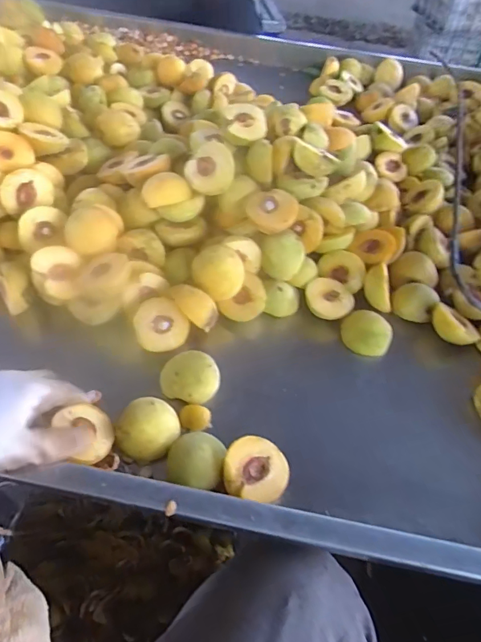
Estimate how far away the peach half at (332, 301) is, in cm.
56.3
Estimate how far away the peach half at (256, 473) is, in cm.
41.1
